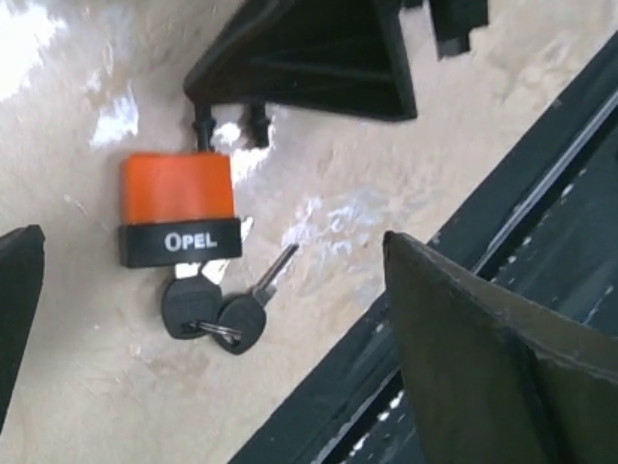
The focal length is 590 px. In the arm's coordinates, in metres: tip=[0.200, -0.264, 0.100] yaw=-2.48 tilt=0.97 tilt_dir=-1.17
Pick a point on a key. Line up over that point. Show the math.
Key: pixel (244, 312)
Spot straight below the gripper: (149, 227)
Error right in the picture ≈ 0.044 m
Error up in the picture ≈ -0.037 m
Picture right, in the arm's axes = (cos(yaw), sin(yaw)) = (cos(-2.48), sin(-2.48)) = (-0.789, -0.614)
Picture up, in the arm's axes = (-sin(yaw), cos(yaw)) = (0.614, -0.789)
Move = error right * picture right + error up * picture up = 0.044 * (-0.789, -0.614) + (-0.037) * (0.614, -0.789) = (-0.057, 0.002) m
Target = tip + move = (0.200, -0.264) + (-0.057, 0.002) = (0.143, -0.262) m
Length of the move = sqrt((-0.057)^2 + 0.002^2) = 0.057 m
Lined up already (within 0.02 m)? 0.057 >= 0.02, so no
